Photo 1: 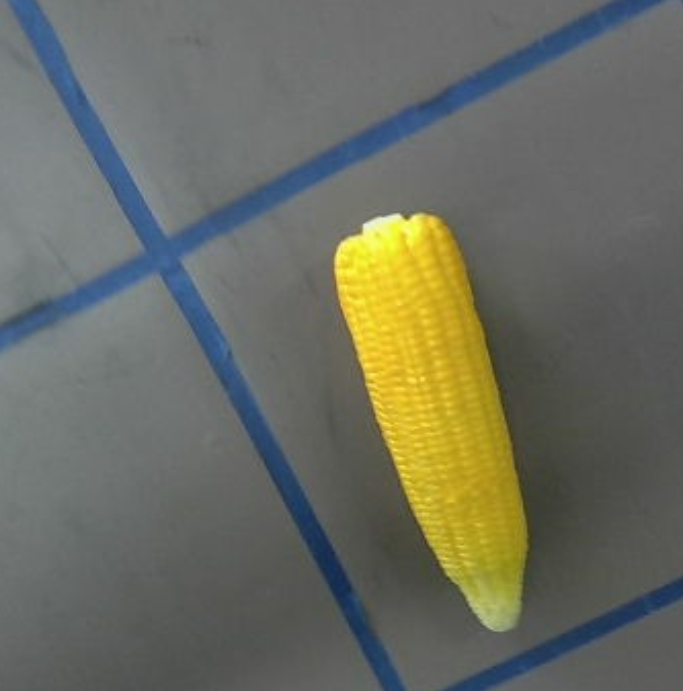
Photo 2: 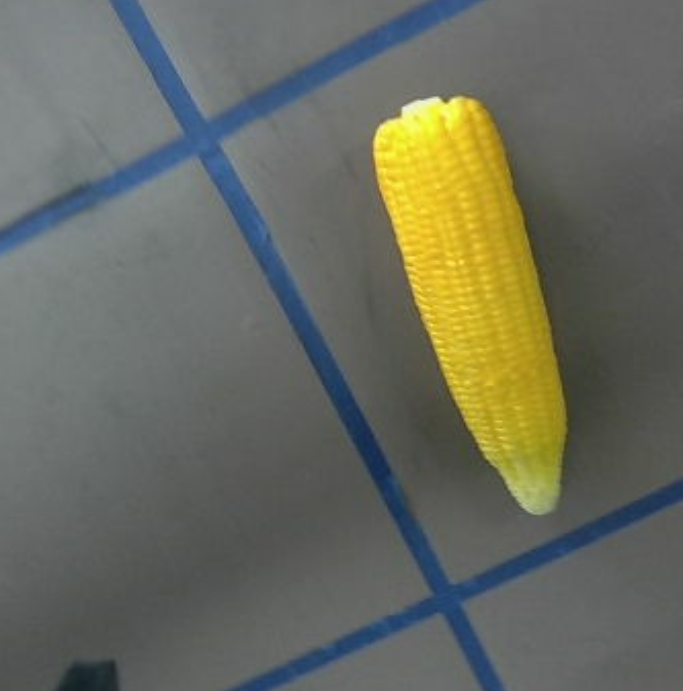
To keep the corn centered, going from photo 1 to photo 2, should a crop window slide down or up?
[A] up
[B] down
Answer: [A] up
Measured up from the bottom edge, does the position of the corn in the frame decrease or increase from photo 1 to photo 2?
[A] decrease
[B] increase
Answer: [B] increase
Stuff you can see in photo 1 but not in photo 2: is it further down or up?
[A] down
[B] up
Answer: [B] up
